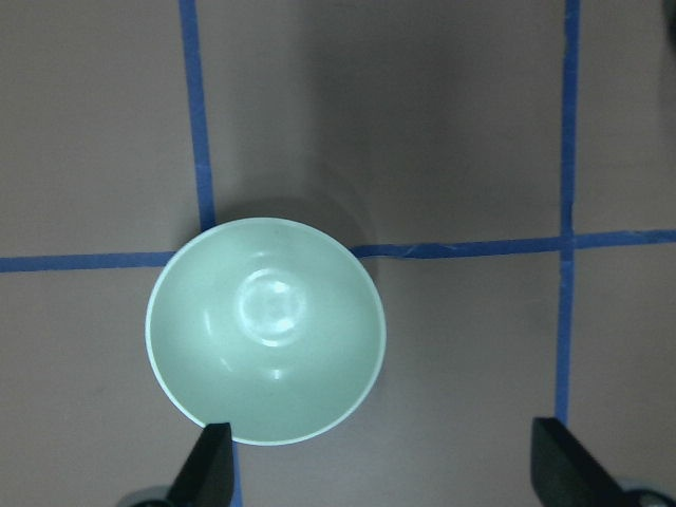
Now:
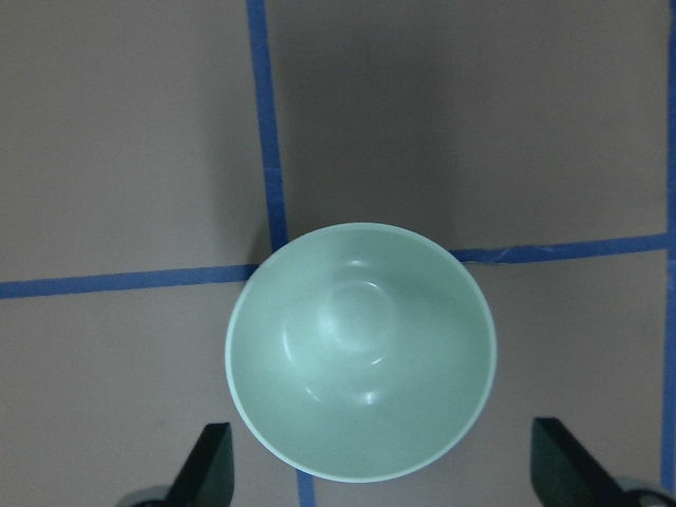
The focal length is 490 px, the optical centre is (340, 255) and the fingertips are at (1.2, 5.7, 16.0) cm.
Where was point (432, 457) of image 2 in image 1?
[330, 425]
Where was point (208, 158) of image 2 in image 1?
[143, 155]
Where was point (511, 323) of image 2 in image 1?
[415, 311]
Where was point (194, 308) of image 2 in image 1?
[131, 289]
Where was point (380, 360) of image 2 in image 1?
[292, 341]
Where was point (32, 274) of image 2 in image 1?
out of view
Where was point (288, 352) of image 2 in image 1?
[210, 330]
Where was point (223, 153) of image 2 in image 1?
[157, 150]
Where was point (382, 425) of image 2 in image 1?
[291, 396]
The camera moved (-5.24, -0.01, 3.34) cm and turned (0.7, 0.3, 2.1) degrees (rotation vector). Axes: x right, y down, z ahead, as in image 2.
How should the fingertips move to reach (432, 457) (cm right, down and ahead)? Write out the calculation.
Match in image 1: (330, 425)
Lens distortion: small
Corrected for the turn = (330, 425) rotated by (-0.7, -0.3, -2.1) degrees = (334, 432)
Shift in x = 334 − 432 = -98 px
Pixels from centre = 334 − 340 = -6 px
Depth = (focal length × move right − pixels from centre × move ahead) ÷ shift = (490 × (-5.24) − (-6) × 3.34) ÷ (-98) = (-2567.6 − (-20.04)) ÷ (-98) = -2547.56 ÷ (-98) = 26.0 cm
Right of the camera = (x − centre x) × depth ÷ focal length = (432 − 340) × 26.0 ÷ 490 = 4.9 cm
Down from the camera = (y − centre y) × depth ÷ focal length = (457 − 255) × 26.0 ÷ 490 = 10.7 cm
From the fingertips = (right, down, depth) − fingertips = (4.9, 10.7, 26.0) − (1.2, 5.7, 16.0) = (3.7, 5.0, 10.0) cm
Between the fingers? no
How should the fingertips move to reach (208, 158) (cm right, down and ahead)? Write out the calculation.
Match in image 1: (143, 155)
Lens distortion: small
Corrected for the turn = (143, 155) rotated by (-0.7, -0.3, -2.1) degrees = (137, 168)
Shift in x = 137 − 208 = -71 px
Pixels from centre = 137 − 340 = -203 px
Depth = (focal length × move right − pixels from centre × move ahead) ÷ shift = (490 × (-5.24) − (-203) × 3.34) ÷ (-71) = (-2567.6 − (-678.02)) ÷ (-71) = -1889.58 ÷ (-71) = 26.6 cm
Right of the camera = (x − centre x) × depth ÷ focal length = (208 − 340) × 26.6 ÷ 490 = -7.2 cm
Down from the camera = (y − centre y) × depth ÷ focal length = (158 − 255) × 26.6 ÷ 490 = -5.3 cm
From the fingertips = (right, down, depth) − fingertips = (-7.2, -5.3, 26.6) − (1.2, 5.7, 16.0) = (-8.4, -11.0, 10.6) cm
Between the fingers? no
